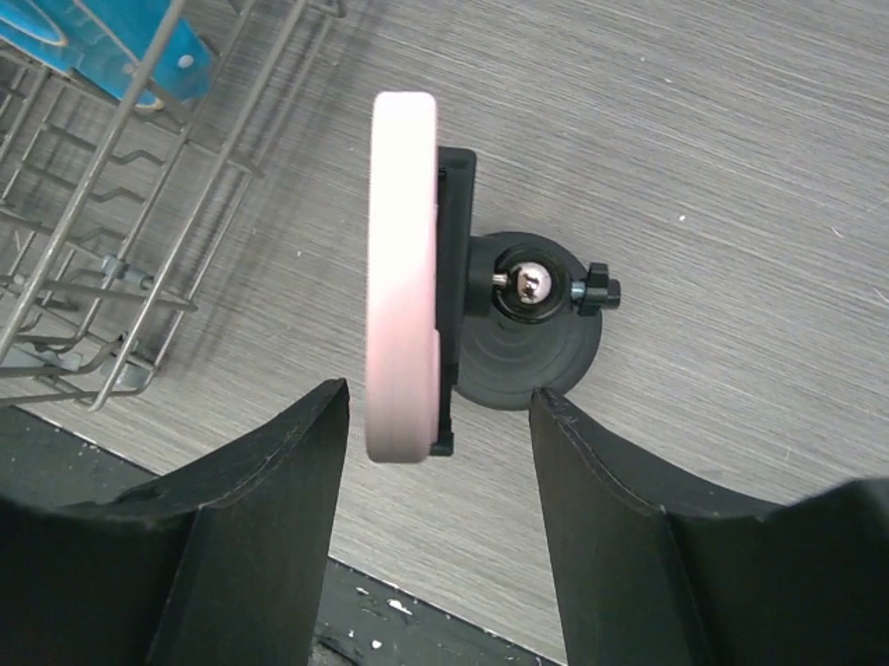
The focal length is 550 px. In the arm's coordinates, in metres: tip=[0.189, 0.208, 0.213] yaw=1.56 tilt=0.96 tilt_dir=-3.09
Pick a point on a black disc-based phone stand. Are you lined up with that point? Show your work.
Black disc-based phone stand: pixel (538, 305)
Going straight down, the gripper lands at: (468, 386)
Error right in the picture ≈ 0.036 m
Error up in the picture ≈ 0.038 m
Picture right, in the arm's axes = (cos(yaw), sin(yaw)) = (cos(1.56), sin(1.56)) = (0.011, 1.000)
Picture up, in the arm's axes = (-sin(yaw), cos(yaw)) = (-1.000, 0.011)
Move = error right × picture right + error up × picture up = 0.036 × (0.011, 1.000) + 0.038 × (-1.000, 0.011) = (-0.038, 0.036) m
Goal = tip + move = (0.189, 0.208) + (-0.038, 0.036) = (0.151, 0.244) m
Length of the move = √((-0.038)² + 0.036²) = 0.052 m
Lined up (within 0.02 m)? 0.052 ≥ 0.02, so no
